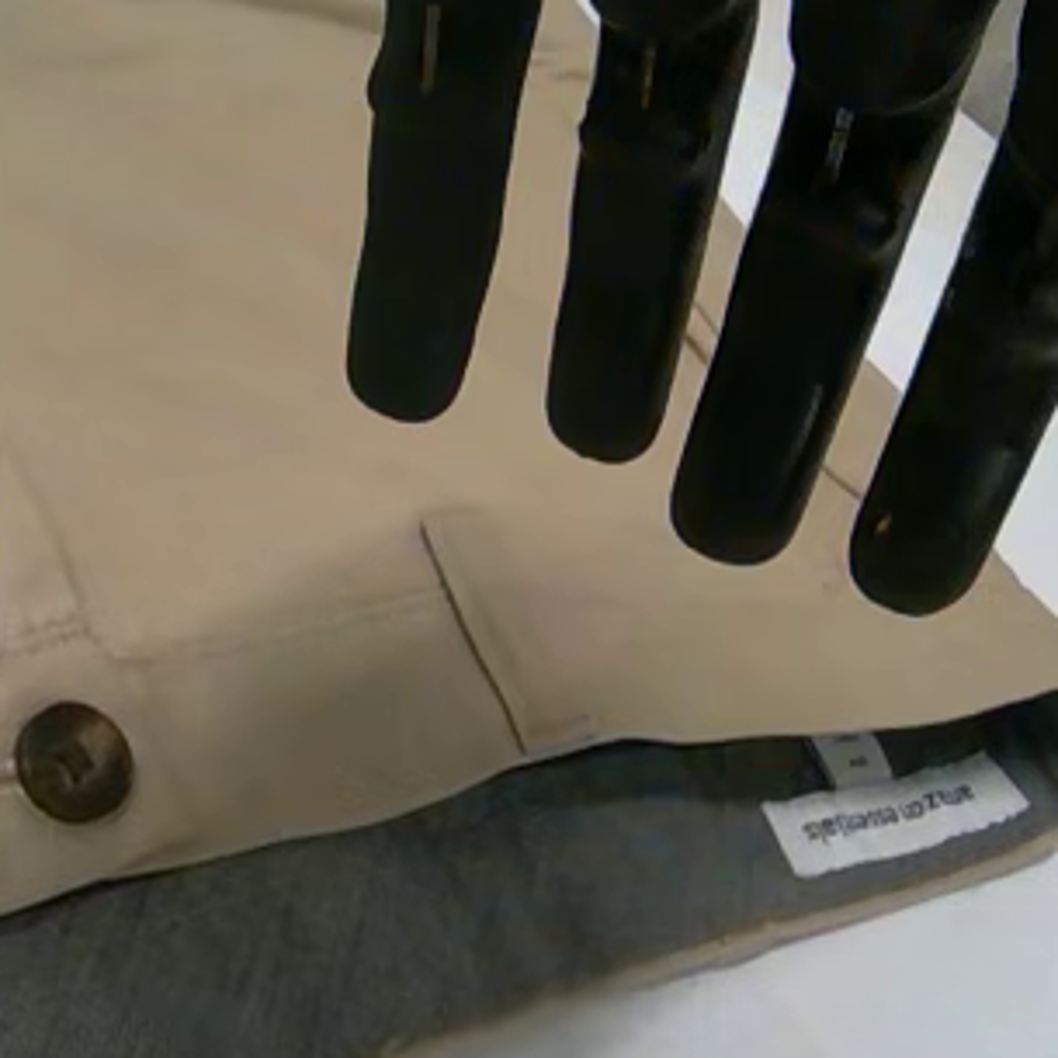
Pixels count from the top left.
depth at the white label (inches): 11.1
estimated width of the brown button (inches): 0.7
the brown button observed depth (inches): 7.6
